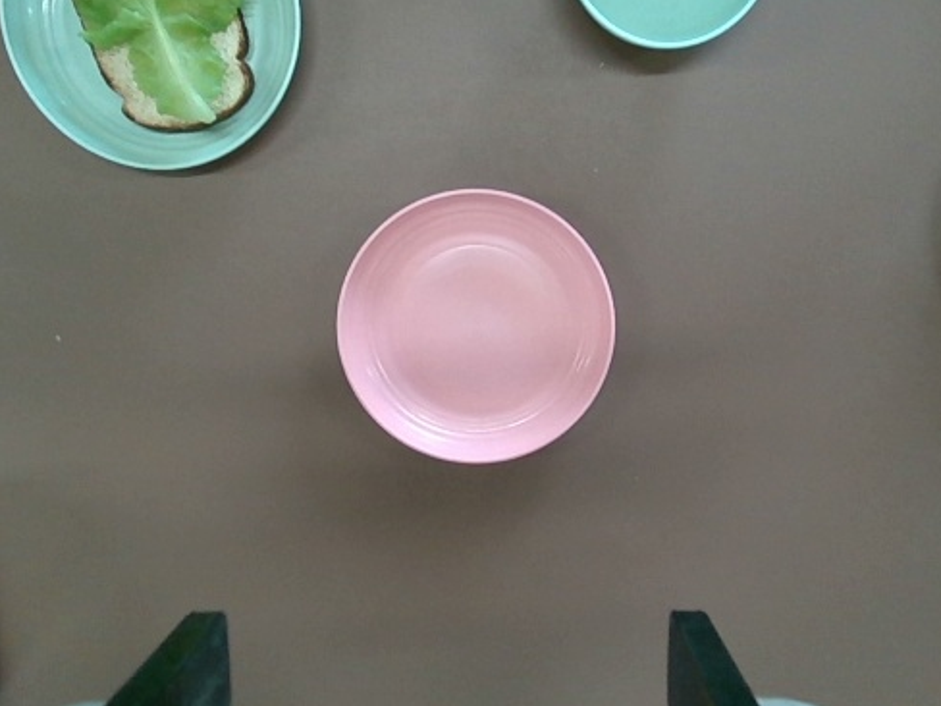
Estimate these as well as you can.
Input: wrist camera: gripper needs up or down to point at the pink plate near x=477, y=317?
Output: Move the hand up.
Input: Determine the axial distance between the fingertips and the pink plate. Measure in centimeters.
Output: Around 39.2 centimetres to go.
